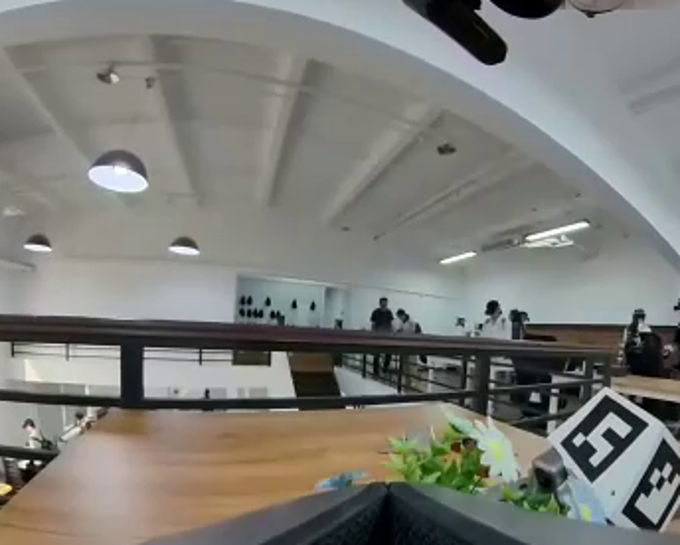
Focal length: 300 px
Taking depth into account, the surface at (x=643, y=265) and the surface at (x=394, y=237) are 4.76 m apart.
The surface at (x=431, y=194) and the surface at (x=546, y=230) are 2.14 m apart.
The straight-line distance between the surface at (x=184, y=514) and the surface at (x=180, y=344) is 0.57 m.
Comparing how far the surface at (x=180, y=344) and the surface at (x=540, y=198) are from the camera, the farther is the surface at (x=540, y=198).
